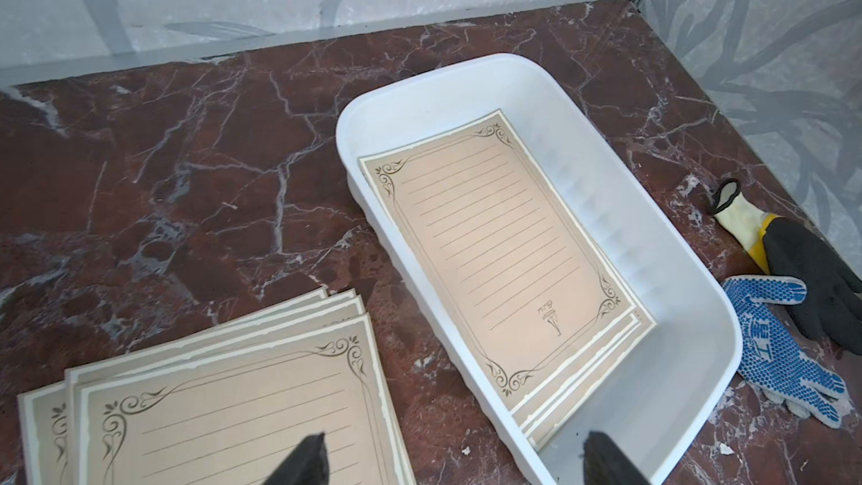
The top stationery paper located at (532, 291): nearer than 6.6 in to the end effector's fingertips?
No
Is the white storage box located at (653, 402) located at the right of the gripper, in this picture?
Yes
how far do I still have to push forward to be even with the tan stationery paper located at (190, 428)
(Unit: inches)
4.3
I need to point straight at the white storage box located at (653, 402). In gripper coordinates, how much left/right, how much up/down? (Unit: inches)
right 6.9, down 7.4
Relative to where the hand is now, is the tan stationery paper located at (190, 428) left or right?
left
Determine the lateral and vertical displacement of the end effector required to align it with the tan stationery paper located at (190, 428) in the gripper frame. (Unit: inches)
left 6.9, down 5.2
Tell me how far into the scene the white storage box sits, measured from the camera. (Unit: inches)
13.3
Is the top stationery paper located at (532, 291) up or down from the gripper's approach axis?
down
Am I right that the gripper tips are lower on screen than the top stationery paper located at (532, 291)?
Yes
